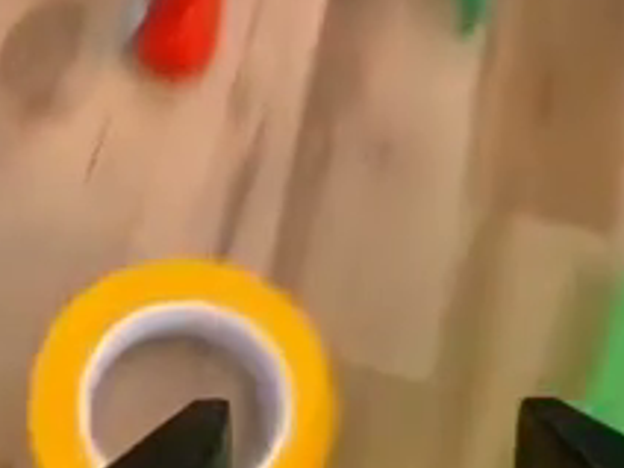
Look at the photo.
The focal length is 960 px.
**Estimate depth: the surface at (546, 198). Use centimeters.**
25.2 cm

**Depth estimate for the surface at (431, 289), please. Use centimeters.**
23.8 cm

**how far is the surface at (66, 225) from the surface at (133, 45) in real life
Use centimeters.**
4.9 cm

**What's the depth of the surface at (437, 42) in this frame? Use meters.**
0.259 m

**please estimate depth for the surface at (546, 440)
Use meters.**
0.094 m

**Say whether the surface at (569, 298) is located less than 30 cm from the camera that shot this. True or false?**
true

